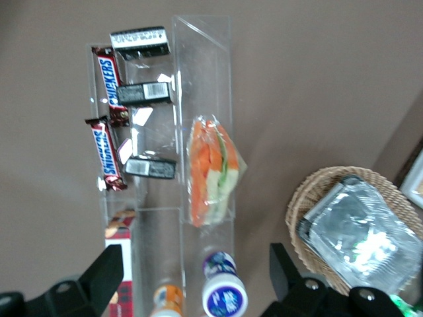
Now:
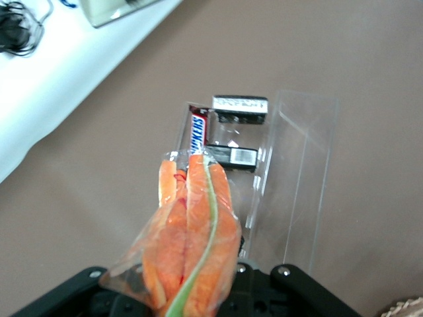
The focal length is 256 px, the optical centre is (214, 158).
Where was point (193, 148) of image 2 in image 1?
[110, 93]
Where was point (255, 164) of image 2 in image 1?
[168, 95]
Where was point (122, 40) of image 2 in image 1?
out of view
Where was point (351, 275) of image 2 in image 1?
[273, 167]
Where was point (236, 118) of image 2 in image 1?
[139, 53]
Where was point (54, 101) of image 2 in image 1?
out of view
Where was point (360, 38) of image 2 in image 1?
out of view
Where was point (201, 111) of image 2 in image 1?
[106, 51]
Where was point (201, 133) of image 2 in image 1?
[113, 75]
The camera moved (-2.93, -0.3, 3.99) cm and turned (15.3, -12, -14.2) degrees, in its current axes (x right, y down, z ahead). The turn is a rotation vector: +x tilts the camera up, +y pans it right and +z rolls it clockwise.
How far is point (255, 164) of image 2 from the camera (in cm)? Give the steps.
Same point in image 1: (168, 95)
Lens distortion: small
Without the rotation = (168, 95) rotated by (-15.3, 12, 14.2) degrees = (230, 162)
Parallax in x = 230 - 255 = -25 px
Pixels from centre = 230 - 214 = 16 px
Depth = (focal length * move right - pixels from centre * move ahead) / parallax = (256 * (-2.93) - 16 * 3.99) / (-25) = (-750.08 - 63.84) / (-25) = -813.92 / (-25) = 32.6 cm
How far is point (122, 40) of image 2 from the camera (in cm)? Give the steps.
Same point in image 1: out of view, so can't triangulate
Depth: about 52.5 cm
